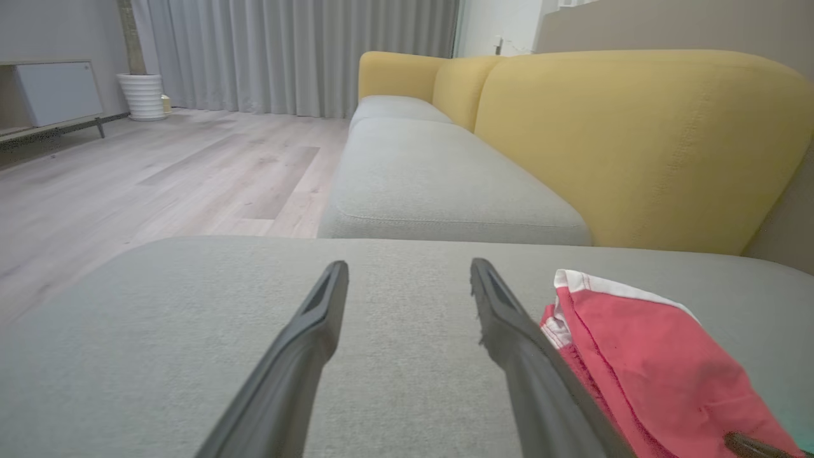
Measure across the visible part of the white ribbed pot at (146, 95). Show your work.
True size ≈ 28.2 cm
Endpoints: (126, 98), (161, 93)
Apparent size = √((161 − 126)² + (98 − 93)²) = 35 px
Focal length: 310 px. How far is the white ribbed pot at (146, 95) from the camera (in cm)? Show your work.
Distance = focal length × true size / apparent size = 310 × 28.2 / 35 = 249.8 cm
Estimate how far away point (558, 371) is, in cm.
6.6
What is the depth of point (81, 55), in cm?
216.8
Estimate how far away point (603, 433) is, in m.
0.054
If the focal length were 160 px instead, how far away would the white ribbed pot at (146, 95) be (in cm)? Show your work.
Distance = focal length × true size / apparent size = 160 × 28.2 / 35 = 128.9 cm
